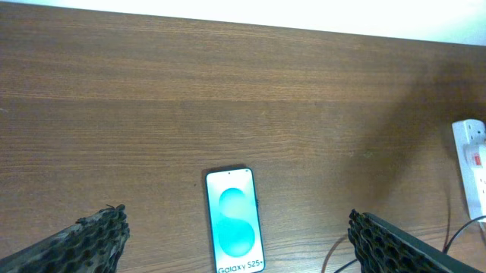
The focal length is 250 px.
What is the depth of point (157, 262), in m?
0.35
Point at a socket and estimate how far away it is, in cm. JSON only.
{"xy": [468, 129], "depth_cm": 50.6}
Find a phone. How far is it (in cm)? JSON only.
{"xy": [230, 185], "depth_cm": 38.4}
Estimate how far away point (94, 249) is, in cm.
7.8
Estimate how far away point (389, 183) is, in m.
0.47
